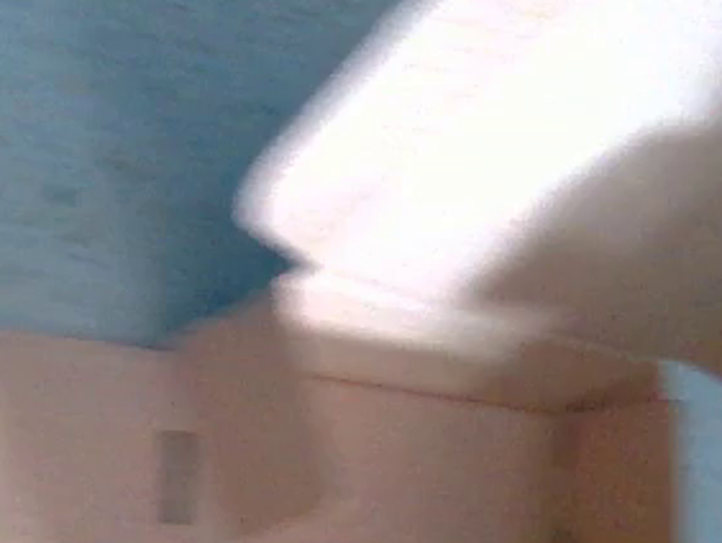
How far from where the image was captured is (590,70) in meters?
0.16

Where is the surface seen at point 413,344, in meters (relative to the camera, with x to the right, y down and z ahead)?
(0.012, 0.018, 0.237)

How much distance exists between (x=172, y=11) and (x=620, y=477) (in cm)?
17.4

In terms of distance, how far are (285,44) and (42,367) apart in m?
0.11

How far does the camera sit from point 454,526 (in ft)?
0.87

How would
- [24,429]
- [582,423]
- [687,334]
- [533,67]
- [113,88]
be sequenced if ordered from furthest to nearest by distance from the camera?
[582,423], [687,334], [113,88], [24,429], [533,67]

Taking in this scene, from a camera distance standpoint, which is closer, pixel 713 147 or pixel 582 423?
pixel 713 147

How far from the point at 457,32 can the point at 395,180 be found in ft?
0.11

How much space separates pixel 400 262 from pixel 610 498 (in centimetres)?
12.8

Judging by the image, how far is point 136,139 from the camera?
0.23 meters

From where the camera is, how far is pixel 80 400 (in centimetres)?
20.3

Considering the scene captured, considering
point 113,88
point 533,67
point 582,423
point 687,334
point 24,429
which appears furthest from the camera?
point 582,423

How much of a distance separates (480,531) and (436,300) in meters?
0.09

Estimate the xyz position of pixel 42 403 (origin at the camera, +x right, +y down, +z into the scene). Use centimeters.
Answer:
(-6.5, 2.7, 19.7)

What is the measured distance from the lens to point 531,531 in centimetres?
28.5

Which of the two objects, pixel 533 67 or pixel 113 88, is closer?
pixel 533 67

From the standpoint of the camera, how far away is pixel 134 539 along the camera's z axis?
0.20 m

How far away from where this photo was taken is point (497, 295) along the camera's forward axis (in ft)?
0.73

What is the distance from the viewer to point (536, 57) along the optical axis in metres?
0.16

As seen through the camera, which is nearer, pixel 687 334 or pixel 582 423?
pixel 687 334

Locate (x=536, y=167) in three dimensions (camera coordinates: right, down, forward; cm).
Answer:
(3.1, -1.8, 18.3)

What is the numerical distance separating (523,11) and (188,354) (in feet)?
0.36

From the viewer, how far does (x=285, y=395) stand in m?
0.20
